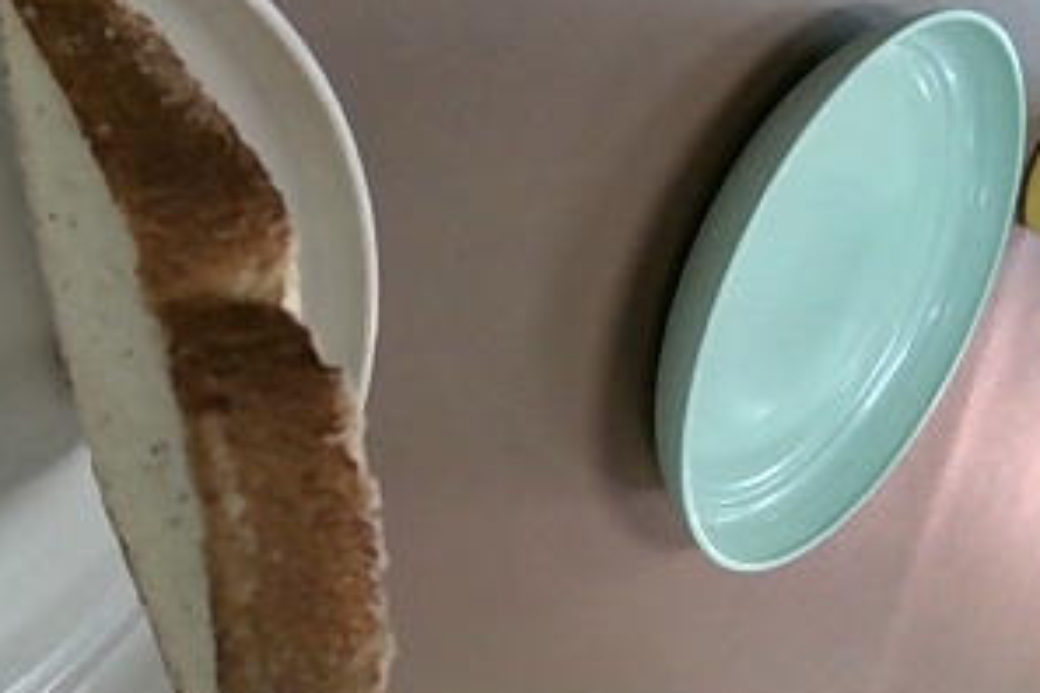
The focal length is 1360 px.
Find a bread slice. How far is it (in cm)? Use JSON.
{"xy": [225, 428], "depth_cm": 12.1}
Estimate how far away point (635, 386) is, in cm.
41.9
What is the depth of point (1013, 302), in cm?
62.3
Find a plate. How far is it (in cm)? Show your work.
Location: (849, 250)
Edge pixels: (704, 544), (970, 12)
Size in the image = √((970 - 704)² + (544 - 12)²) = 595 px
Real size ≈ 18.9 cm
Distance = focal length × real size / size in the image = 1360 × 18.9 / 595 = 43.2 cm
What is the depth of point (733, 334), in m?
0.439
